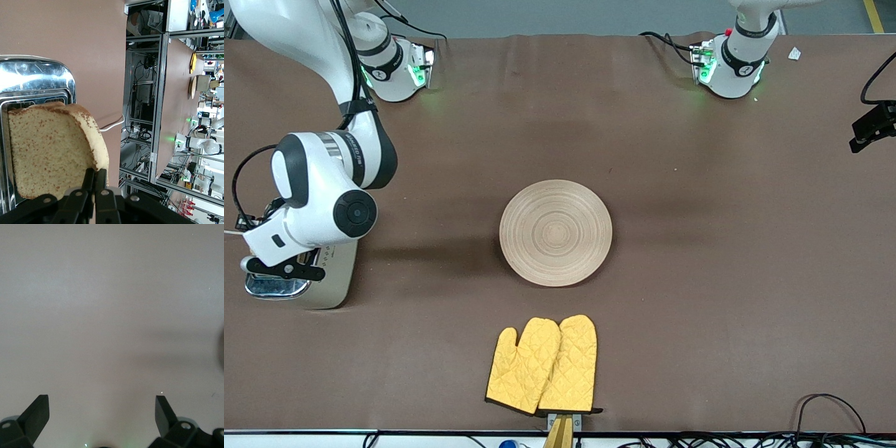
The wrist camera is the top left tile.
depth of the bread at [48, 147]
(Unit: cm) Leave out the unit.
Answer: 17.2
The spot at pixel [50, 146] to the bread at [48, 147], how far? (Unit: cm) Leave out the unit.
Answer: 0.3
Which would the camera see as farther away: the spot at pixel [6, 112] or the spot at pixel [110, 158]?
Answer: spot at pixel [110, 158]
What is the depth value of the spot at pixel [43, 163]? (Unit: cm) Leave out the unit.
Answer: 18.1
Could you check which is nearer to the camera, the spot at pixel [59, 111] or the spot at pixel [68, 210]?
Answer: spot at pixel [68, 210]
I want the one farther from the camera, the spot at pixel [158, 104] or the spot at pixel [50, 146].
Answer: spot at pixel [158, 104]
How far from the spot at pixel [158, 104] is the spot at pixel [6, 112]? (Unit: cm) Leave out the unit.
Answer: 127.0
